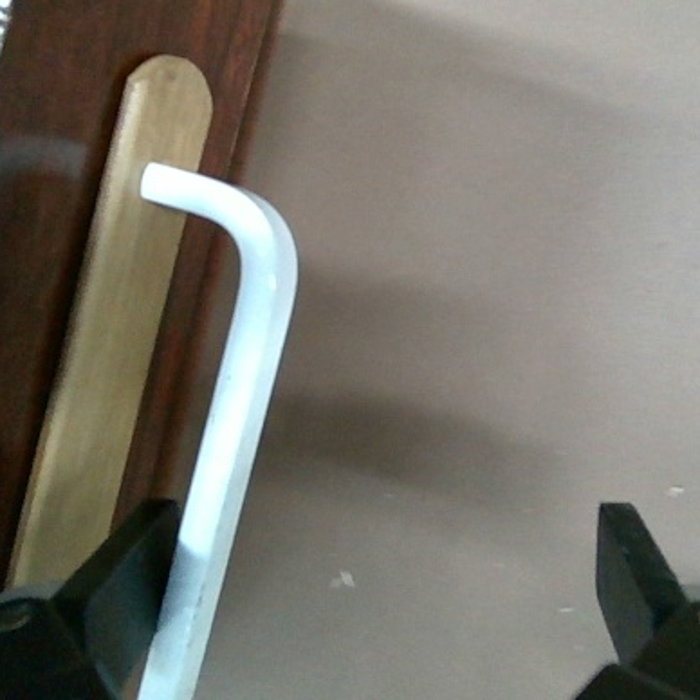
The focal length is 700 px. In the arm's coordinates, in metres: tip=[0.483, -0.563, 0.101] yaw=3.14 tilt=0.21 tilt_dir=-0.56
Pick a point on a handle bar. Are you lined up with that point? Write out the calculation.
Handle bar: at (239, 410)
Spot straight below the gripper: (459, 439)
Gap right in the picture ≈ -0.020 m
Gap up in the picture ≈ 0.037 m
Picture right, in the arm's axes = (cos(yaw), sin(yaw)) = (cos(3.14), sin(3.14)) = (-1.000, 0.002)
Picture up, in the arm's axes = (-sin(yaw), cos(yaw)) = (-0.002, -1.000)
Move = gap right × picture right + gap up × picture up = -0.020 × (-1.000, 0.002) + 0.037 × (-0.002, -1.000) = (0.020, -0.037) m
Target = tip + move = (0.483, -0.563) + (0.020, -0.037) = (0.503, -0.600) m
Distance to move = √(0.020² + (-0.037)²) = 0.042 m
Lined up (within 0.02 m)? 0.042 ≥ 0.02, so no
